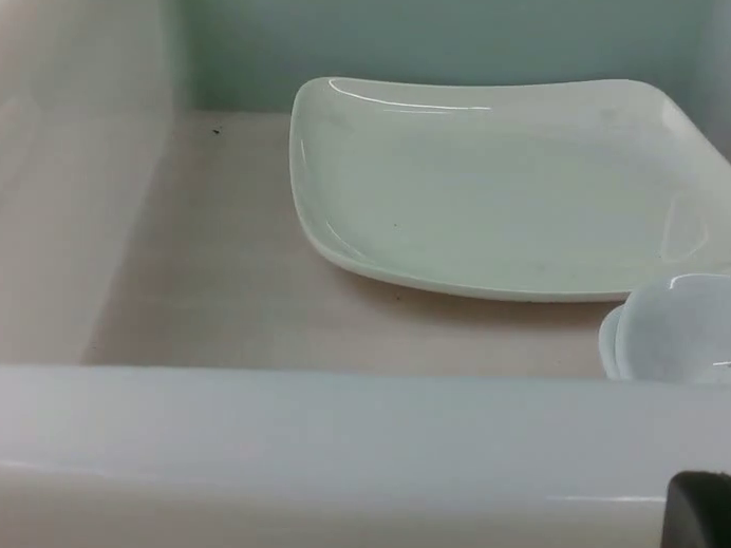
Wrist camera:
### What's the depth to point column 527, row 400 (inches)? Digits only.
5.9

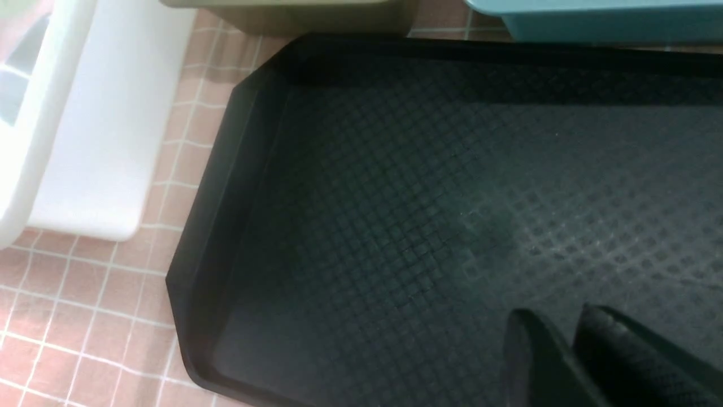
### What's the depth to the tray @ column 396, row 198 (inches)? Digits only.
15.8

